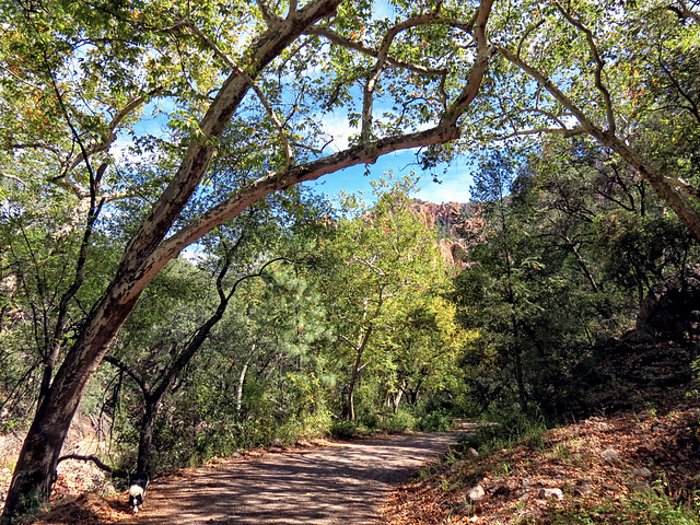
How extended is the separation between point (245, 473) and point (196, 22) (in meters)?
8.39

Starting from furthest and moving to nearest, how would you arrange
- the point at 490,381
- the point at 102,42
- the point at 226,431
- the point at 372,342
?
1. the point at 490,381
2. the point at 372,342
3. the point at 226,431
4. the point at 102,42

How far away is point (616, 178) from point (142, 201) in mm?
18038

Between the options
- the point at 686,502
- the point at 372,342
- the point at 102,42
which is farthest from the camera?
the point at 372,342

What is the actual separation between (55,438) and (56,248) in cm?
437

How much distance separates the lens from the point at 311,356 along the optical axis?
12.3 meters

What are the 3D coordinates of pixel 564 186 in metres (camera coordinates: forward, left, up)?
(14.60, -9.64, 3.41)

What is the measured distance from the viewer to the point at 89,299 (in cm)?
889

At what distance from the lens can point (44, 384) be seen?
5.58 m

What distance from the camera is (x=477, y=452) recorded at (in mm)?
6434

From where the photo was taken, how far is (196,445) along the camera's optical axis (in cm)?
794

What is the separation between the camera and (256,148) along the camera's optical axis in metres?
6.39

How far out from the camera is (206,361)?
11445mm

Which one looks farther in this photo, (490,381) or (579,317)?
(490,381)

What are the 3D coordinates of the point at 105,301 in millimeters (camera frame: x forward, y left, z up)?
(4164, 3128, -497)

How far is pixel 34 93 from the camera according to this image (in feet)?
20.6

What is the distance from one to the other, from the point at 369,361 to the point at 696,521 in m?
12.8

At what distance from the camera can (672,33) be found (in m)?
6.57

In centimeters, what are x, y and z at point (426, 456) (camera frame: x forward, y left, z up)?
(890, -208, -531)

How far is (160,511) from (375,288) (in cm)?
1071

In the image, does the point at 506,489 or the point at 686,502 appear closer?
the point at 686,502

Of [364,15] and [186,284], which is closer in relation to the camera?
[364,15]

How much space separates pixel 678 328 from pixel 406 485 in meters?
7.96
